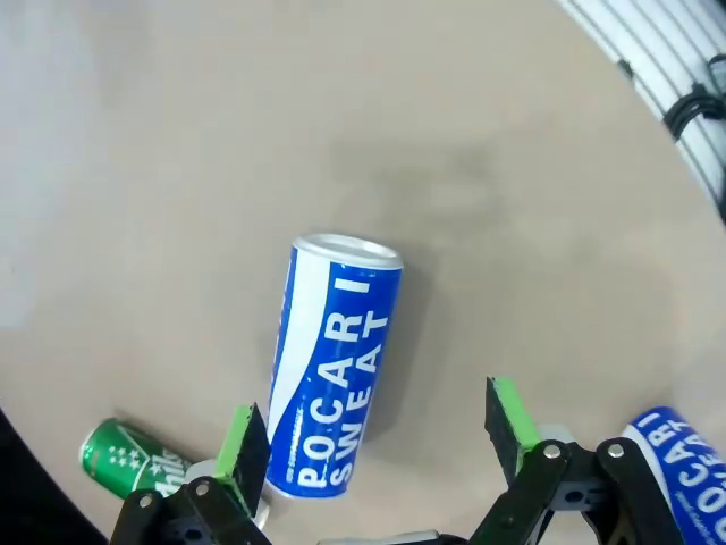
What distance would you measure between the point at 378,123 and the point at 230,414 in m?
0.198

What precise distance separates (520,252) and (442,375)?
78mm

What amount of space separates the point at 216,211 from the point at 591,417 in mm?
252

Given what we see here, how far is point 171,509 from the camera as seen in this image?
89mm

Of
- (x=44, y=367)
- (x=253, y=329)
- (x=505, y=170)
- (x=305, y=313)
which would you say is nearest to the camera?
(x=305, y=313)

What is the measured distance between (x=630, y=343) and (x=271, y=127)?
0.234m

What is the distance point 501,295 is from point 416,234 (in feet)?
0.180

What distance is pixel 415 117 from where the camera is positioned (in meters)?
0.197

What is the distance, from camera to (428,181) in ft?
0.665

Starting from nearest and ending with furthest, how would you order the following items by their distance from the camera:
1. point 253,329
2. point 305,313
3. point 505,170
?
point 305,313, point 505,170, point 253,329

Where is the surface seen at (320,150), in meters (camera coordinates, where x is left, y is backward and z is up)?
(0.023, -0.208, 0.067)

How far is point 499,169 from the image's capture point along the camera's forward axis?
0.642 ft

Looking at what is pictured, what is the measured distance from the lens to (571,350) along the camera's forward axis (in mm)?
207

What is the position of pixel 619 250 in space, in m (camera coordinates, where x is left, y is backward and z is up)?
(-0.137, -0.192, 0.016)

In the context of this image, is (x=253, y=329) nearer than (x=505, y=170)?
No

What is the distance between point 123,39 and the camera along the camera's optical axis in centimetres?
21.1

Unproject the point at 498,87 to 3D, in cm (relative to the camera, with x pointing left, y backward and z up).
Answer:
(-6.8, -18.7, 9.7)

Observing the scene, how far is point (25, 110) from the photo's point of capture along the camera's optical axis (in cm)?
23.3

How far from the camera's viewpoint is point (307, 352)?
0.566 ft

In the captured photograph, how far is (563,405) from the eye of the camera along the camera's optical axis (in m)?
0.214

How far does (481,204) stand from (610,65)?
0.111 m

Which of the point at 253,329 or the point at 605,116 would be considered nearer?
the point at 605,116

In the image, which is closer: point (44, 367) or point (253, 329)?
point (253, 329)
